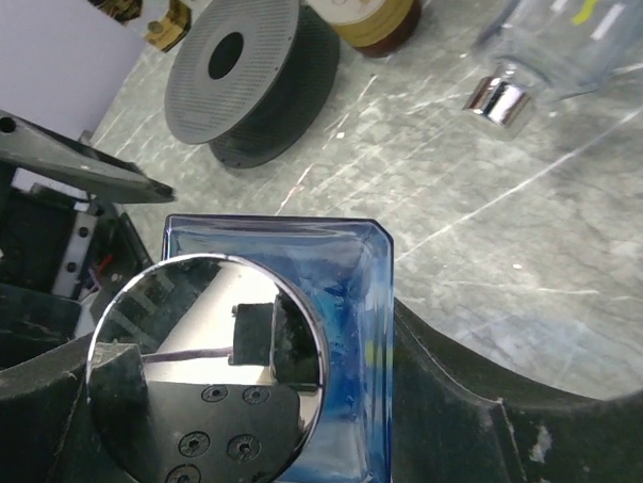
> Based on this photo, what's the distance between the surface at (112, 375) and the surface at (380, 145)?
It's about 34.9 centimetres.
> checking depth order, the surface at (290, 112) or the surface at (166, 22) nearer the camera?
The surface at (290, 112) is closest.
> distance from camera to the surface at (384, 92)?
Its depth is about 41.7 centimetres.
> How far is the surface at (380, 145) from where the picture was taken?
Roughly 40.2 centimetres from the viewpoint.
